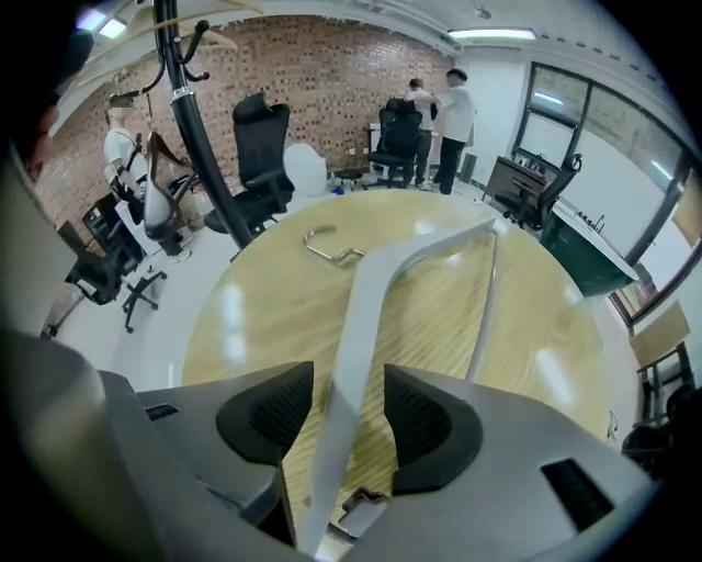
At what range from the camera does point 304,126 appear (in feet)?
7.980
